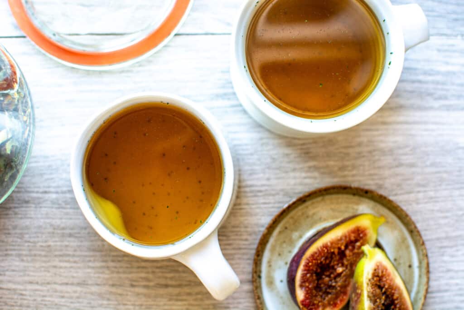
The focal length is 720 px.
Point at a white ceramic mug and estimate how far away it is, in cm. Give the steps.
Pixel: (194, 243)
Endpoints: (105, 109), (232, 292)
Apparent span = √((232 − 105)² + (292 − 109)²) = 223 px
Physical span ≈ 11.9 cm
Depth = focal length × physical span / apparent span = 720 × 11.9 / 223 = 38.4 cm
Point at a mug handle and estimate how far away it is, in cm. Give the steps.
Pixel: (210, 267)
Endpoints: (195, 245), (231, 293)
Apparent span = √((231 − 195)² + (293 − 245)²) = 60 px
Physical span ≈ 3.2 cm
Depth = focal length × physical span / apparent span = 720 × 3.2 / 60 = 38.4 cm
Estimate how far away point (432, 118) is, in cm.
44.8
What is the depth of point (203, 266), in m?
0.381
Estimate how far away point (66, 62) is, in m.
0.439
